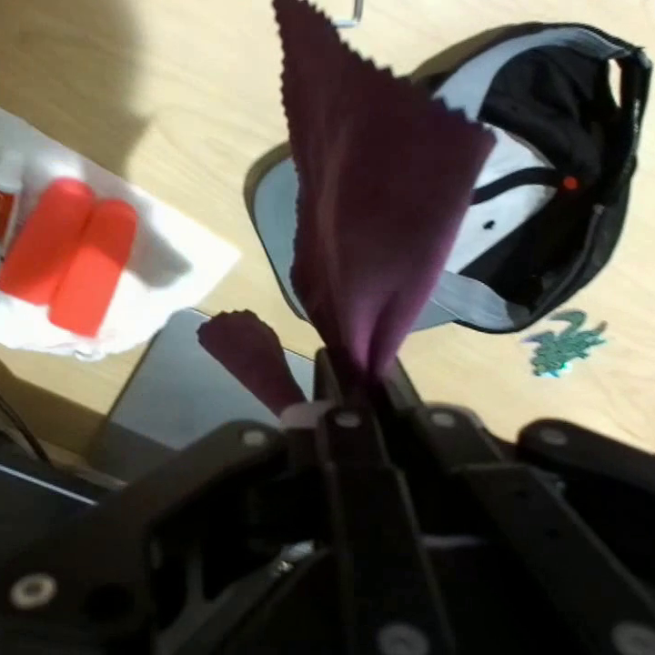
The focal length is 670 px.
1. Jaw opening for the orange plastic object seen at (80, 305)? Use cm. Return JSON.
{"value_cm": 3.6}
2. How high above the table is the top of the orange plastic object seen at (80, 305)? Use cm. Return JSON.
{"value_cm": 1.9}
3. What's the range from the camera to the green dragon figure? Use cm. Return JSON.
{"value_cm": 57.6}
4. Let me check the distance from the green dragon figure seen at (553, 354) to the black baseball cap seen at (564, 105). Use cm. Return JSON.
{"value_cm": 22.7}
